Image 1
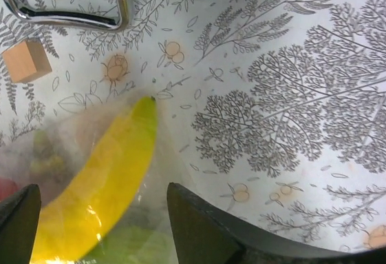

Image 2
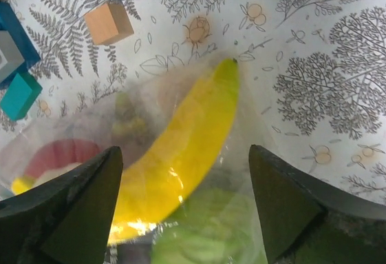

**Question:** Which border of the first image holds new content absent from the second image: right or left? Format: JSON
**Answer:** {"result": "right"}

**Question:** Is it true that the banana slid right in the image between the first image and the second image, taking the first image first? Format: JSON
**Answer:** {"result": "yes"}

